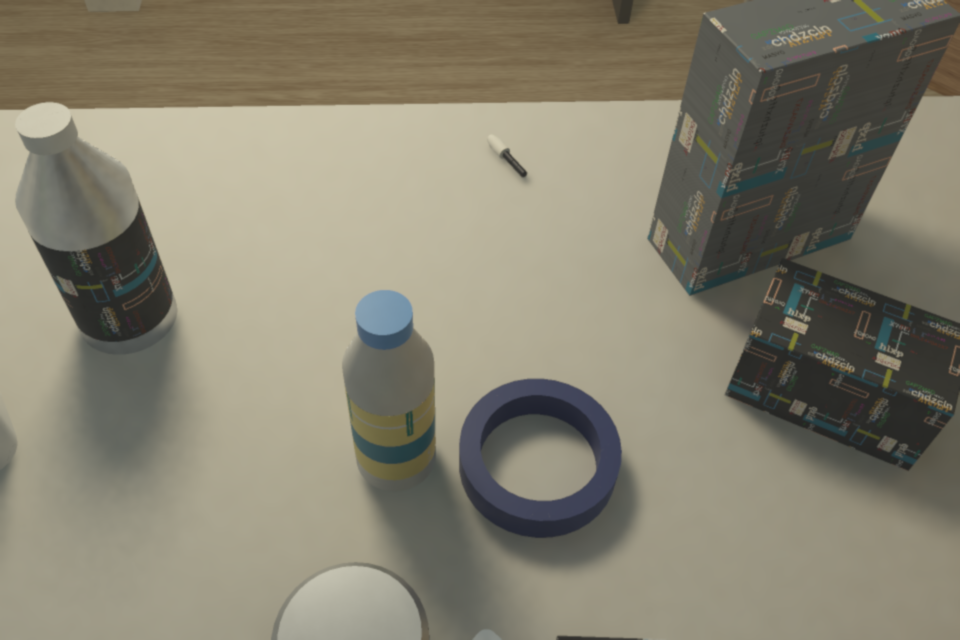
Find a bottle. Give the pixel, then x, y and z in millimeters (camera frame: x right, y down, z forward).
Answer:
[92,235], at (-232, -51, 563)

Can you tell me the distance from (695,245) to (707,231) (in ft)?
0.074

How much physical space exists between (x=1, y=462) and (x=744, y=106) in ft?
1.676

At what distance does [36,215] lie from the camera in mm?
553

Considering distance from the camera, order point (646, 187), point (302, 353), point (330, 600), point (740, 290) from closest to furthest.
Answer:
point (330, 600) < point (302, 353) < point (740, 290) < point (646, 187)

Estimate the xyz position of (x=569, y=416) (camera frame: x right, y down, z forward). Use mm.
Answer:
(59, 64, 623)

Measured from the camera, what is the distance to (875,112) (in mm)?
618

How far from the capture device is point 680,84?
90.27 inches

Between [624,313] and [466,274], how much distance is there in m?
0.121

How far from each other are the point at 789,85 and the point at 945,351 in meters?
0.193

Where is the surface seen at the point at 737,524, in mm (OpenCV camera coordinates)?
(161, 128, 589)

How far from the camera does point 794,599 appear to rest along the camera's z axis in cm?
56.0

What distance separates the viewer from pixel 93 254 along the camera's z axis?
0.574 metres

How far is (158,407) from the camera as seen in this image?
62.9 cm

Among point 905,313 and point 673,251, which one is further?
point 673,251

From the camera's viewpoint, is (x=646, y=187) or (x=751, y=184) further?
(x=646, y=187)

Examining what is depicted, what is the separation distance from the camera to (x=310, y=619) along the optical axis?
0.509 metres

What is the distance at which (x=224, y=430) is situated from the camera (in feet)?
2.032
